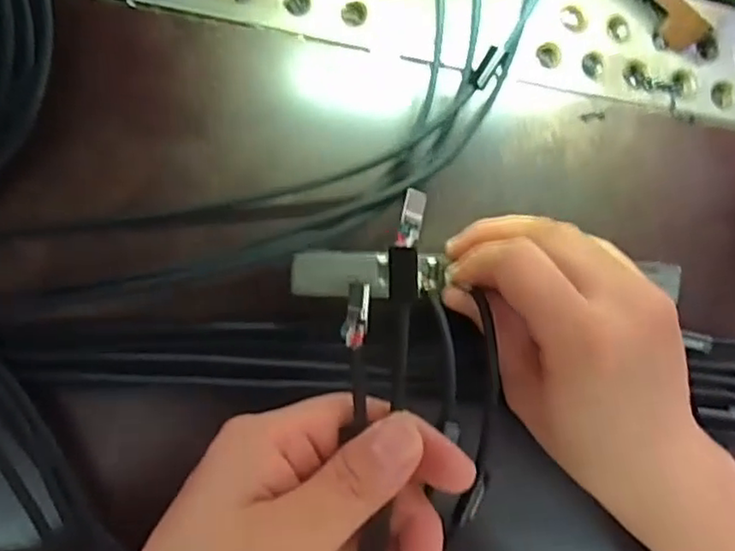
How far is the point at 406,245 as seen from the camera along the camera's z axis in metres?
0.217

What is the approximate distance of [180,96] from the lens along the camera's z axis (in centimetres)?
28.0

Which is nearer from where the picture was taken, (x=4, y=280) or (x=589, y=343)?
(x=589, y=343)

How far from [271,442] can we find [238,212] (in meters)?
0.123

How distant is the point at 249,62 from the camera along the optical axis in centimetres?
28.7

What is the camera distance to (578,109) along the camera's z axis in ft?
1.032

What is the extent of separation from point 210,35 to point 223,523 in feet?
0.664

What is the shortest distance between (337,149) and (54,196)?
0.119 meters

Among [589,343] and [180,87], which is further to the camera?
[180,87]

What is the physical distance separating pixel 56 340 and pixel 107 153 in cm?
7.9

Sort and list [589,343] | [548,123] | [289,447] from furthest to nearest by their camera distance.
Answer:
[548,123] > [589,343] > [289,447]

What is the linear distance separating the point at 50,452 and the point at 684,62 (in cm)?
34.2

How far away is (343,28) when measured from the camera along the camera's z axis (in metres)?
0.297

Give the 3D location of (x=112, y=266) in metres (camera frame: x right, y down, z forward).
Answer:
(-0.107, -0.004, 0.274)

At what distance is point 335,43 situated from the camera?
0.296 m

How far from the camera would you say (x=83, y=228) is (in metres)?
0.270

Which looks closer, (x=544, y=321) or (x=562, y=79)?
(x=544, y=321)

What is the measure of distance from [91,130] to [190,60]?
0.167 ft

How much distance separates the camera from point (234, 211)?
0.935 feet

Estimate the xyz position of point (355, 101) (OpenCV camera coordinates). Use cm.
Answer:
(-0.5, -7.8, 29.4)

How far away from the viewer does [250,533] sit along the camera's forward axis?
0.584 feet

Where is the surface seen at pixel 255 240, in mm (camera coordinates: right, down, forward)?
(-49, -15, 285)

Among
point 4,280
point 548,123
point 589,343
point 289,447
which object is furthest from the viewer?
point 548,123
